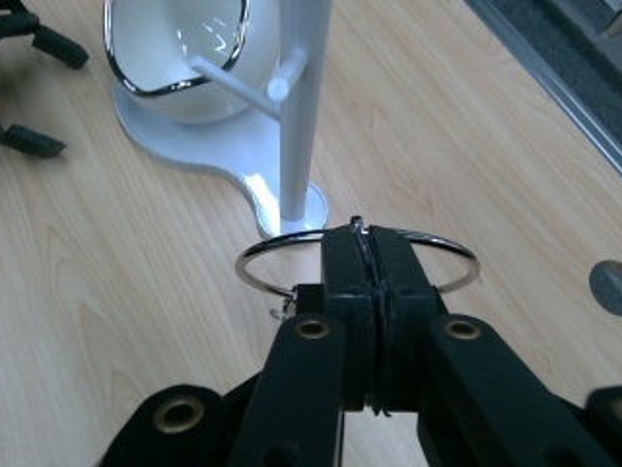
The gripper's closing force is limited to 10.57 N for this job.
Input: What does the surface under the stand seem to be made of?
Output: Light wood or wood-look laminate
Input: How far is the point at column 296, row 207 beyond the post at column 302, row 96 as seen from the camera?
Output: by 4.9 in
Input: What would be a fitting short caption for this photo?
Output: Gripper holding a ring near a stand
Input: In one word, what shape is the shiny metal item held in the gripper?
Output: Ring
Input: Camera-to-small grey disc at column 617, row 288 range?
Output: Depth: 14.2 in.
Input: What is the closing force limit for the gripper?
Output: The closing force limit is 10.57 N.
Input: distance from camera to the bowl at column 175, row 49?
Output: It's about 14.4 in away.
